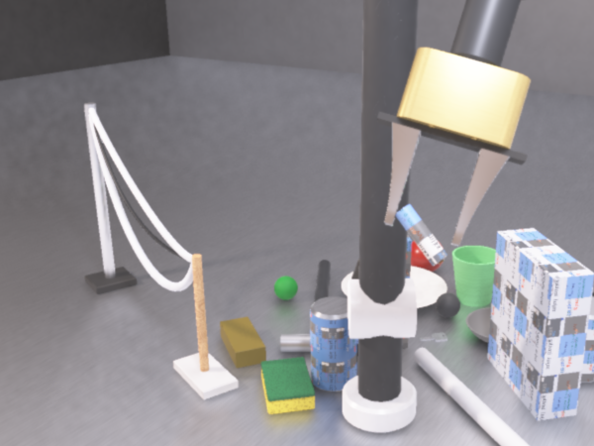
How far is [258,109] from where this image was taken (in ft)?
9.678

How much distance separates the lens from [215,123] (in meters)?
2.715

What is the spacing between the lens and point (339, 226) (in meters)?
1.665

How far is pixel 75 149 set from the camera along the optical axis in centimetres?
237.9

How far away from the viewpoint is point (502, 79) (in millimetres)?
545

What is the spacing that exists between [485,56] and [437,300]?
73.4 centimetres

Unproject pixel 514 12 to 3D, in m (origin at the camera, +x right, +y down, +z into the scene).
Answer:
(0.169, -0.164, 0.555)

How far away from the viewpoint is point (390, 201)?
56.5cm

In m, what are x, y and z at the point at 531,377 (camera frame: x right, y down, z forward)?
(0.315, 0.207, 0.958)

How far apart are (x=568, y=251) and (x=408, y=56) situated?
89.0 cm

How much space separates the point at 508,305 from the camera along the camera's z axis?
101.3cm

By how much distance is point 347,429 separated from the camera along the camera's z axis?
95.0cm

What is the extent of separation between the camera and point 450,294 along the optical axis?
122.0cm

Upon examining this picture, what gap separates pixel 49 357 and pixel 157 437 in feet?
0.963

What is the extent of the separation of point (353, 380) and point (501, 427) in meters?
0.208

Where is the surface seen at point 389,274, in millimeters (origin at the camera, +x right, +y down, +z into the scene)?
(112, 62, 875)
